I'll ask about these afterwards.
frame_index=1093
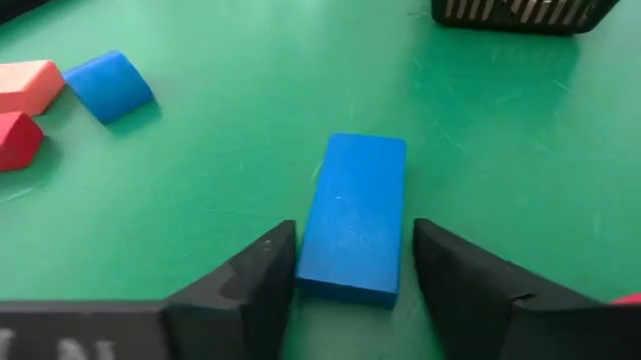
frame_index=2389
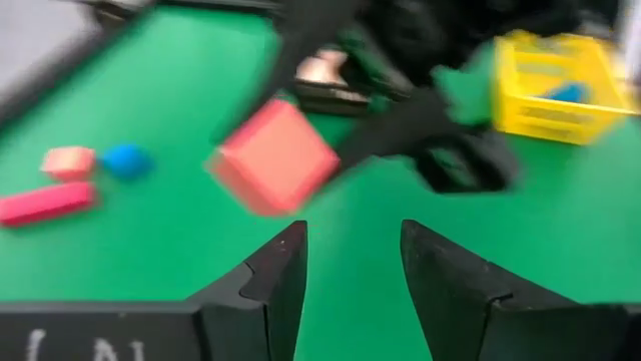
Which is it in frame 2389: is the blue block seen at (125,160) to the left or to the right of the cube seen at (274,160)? left
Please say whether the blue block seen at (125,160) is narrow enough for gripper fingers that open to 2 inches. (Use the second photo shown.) yes
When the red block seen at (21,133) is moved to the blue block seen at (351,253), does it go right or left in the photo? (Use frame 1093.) right
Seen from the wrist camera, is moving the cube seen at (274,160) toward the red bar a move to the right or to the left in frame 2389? left
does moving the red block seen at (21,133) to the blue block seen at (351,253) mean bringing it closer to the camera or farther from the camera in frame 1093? closer
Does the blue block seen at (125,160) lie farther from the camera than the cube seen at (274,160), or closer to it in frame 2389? farther
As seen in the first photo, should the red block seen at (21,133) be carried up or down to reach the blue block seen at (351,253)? down
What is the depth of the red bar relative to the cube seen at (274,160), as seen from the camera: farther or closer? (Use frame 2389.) farther
